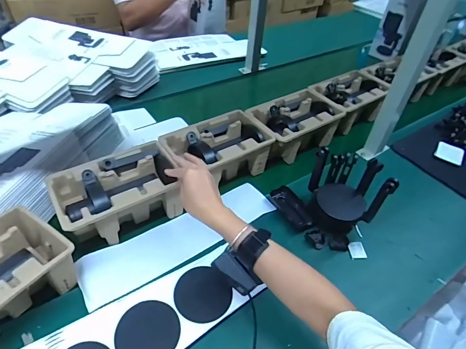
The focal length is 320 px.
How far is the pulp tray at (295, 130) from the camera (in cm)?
81.2
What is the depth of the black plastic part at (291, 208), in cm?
66.9
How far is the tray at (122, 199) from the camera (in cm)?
61.9
